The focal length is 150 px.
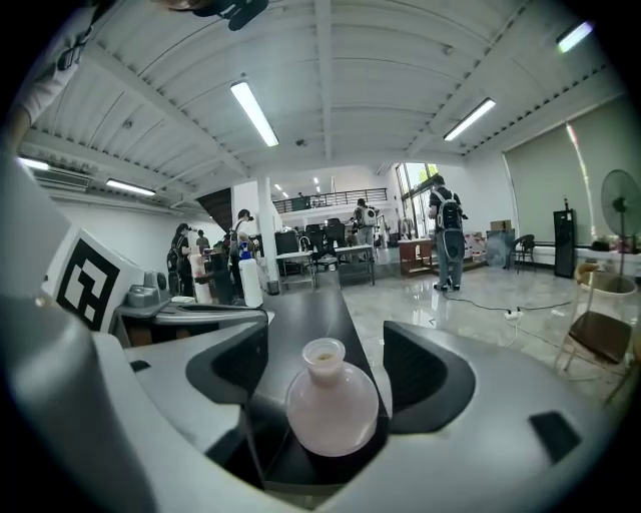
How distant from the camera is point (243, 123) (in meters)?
1.869

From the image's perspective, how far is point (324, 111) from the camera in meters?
1.796

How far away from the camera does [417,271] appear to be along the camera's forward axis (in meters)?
3.042

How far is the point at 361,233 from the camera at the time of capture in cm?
369.6

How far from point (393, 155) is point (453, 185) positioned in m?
2.239

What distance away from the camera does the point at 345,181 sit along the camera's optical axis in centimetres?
506.2

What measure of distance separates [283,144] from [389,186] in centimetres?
401.8

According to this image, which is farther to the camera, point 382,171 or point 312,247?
point 382,171

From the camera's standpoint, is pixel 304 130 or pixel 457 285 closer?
pixel 457 285

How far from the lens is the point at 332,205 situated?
5151mm

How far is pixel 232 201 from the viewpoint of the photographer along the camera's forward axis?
11.592ft

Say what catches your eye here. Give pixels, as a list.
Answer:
- bottle (333, 406)

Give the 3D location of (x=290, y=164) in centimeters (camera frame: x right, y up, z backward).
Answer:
(-73.5, 204.6, -328.1)

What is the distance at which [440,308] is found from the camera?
5.334 feet

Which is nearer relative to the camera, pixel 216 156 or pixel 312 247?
pixel 216 156

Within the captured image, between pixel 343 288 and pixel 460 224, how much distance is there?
2.417 metres

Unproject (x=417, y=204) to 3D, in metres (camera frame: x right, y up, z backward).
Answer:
(3.415, 1.652, -4.796)

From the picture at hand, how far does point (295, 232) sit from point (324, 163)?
5.899 ft
